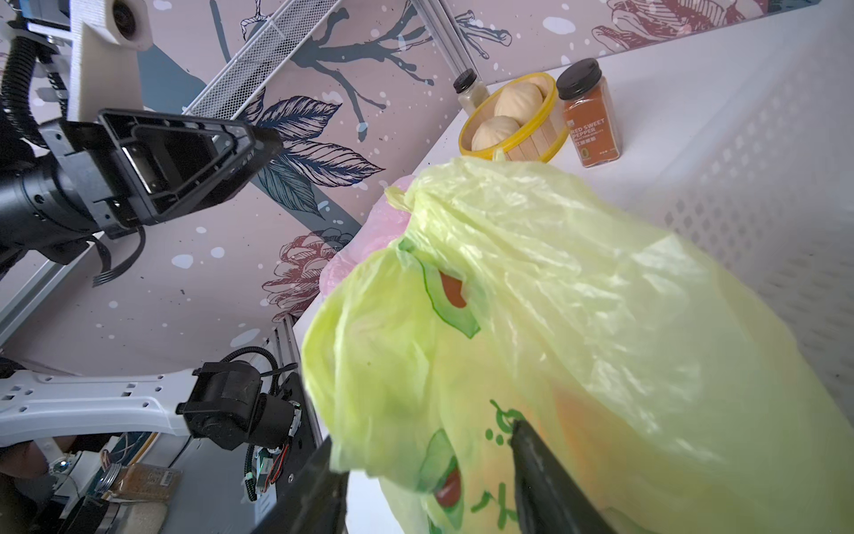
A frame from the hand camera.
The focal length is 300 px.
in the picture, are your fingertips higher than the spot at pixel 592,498 Yes.
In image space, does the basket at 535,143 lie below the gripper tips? No.
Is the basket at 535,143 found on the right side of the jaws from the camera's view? yes
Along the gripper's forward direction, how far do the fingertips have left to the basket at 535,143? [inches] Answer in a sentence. Along the gripper's pointing direction, the basket at 535,143 lies ahead of the fingertips by 15.2 inches.
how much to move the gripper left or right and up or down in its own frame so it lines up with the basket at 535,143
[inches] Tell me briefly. You'd move 5.7 inches right and 1.6 inches up.
